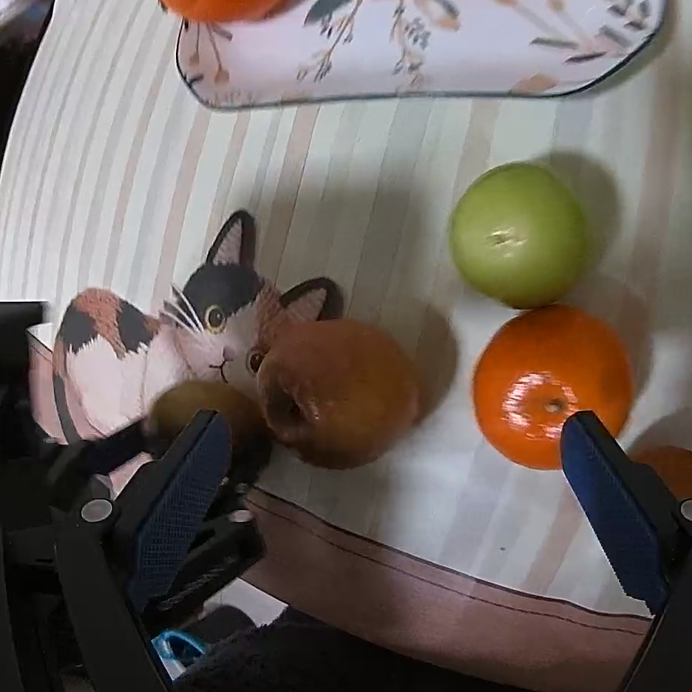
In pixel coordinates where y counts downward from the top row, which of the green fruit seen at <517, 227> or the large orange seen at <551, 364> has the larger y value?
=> The large orange.
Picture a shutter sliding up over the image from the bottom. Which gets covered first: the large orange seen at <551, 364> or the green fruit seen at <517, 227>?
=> The large orange.
